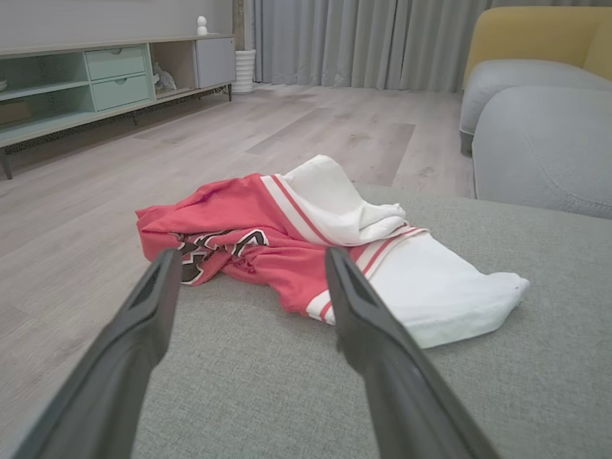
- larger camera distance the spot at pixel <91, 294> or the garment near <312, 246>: spot at pixel <91, 294>
